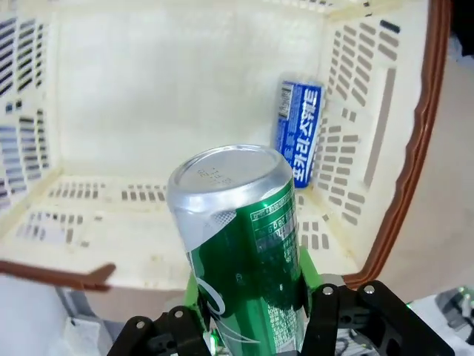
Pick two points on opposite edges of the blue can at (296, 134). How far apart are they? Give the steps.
Actual size ~ 5.2 cm
Opposite edges: (276, 131), (317, 137)
Size in pixels = sqrt((317 - 276)**2 + (137 - 131)**2) = 41 px
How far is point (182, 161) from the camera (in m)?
0.352
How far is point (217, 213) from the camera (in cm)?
9.4
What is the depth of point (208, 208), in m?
0.094
